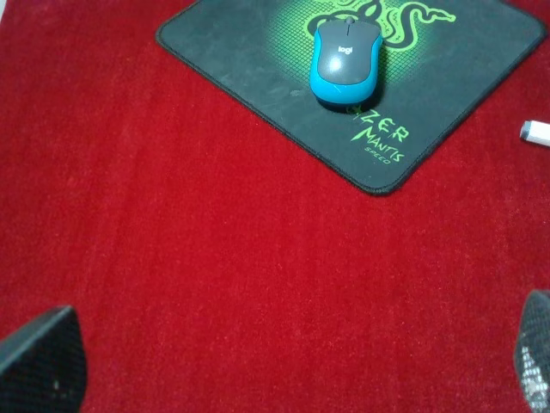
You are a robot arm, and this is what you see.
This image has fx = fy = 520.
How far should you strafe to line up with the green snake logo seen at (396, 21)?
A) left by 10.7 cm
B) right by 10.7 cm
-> B
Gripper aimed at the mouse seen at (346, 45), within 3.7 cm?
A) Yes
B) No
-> B
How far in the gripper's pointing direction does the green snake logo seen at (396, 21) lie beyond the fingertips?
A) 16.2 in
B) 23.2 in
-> A
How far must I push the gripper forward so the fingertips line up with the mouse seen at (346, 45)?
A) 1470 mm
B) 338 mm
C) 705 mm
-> B
